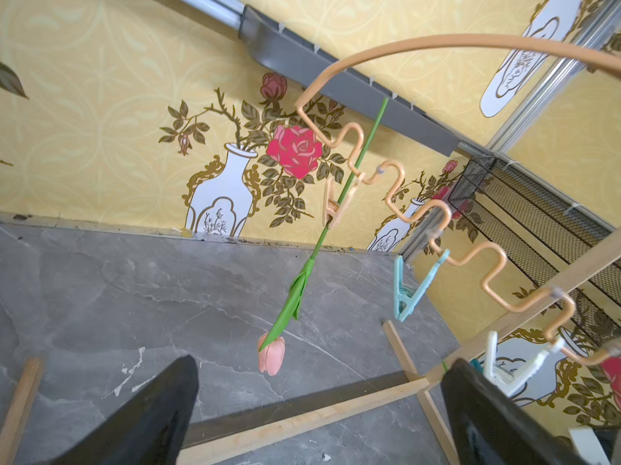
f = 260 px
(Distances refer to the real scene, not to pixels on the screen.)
**Question:** how far is it pixel (605, 419) to pixel (122, 300)
No need to be exact.
**Answer:** About 94cm, straight-line.

**Question:** Which is closer to the camera if you compare pixel (533, 388) and pixel (186, 380)?
**Answer:** Pixel (186, 380), by the look of it.

**Question:** How far off is pixel (122, 300) from whoever took this picture? No need to be exact.
**Answer:** Roughly 42cm from the viewpoint.

**Question:** Tell me: pixel (457, 239) or pixel (493, 112), which is nearer the camera?
**Answer:** pixel (493, 112)

**Question:** What depth does the camera see pixel (605, 419) at? No need to be exact.
**Answer:** About 53cm from the camera.

**Question:** What is the depth value of pixel (248, 233)? No need to be exact.
**Answer:** The depth is 65cm.

